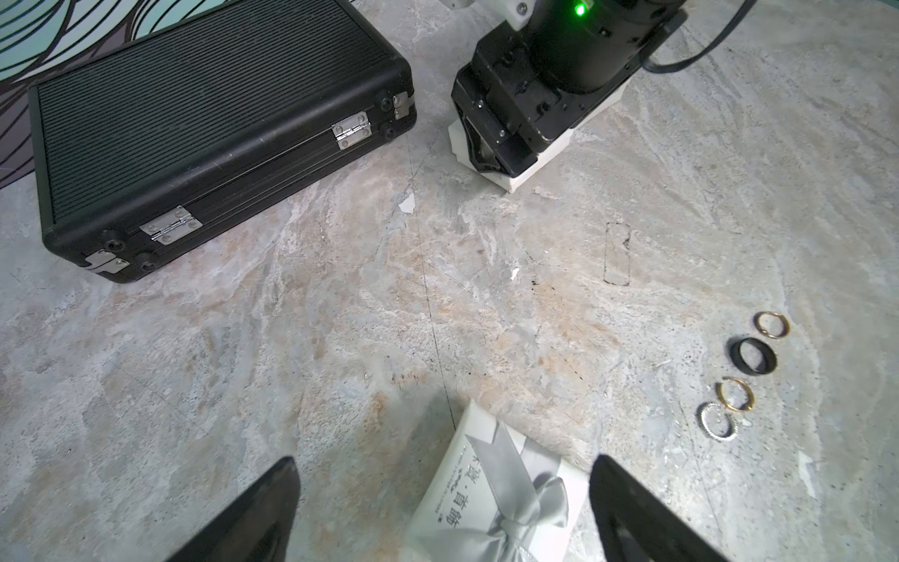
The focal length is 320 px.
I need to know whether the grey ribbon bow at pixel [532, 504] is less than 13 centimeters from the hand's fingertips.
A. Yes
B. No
A
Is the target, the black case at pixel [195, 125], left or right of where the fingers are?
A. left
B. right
A
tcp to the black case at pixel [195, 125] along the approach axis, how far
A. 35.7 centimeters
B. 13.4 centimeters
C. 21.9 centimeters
C
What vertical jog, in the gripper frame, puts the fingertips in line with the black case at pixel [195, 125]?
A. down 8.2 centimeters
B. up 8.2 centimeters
B
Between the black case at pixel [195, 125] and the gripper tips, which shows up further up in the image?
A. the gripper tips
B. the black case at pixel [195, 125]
B
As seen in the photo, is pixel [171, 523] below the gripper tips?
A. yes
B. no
A
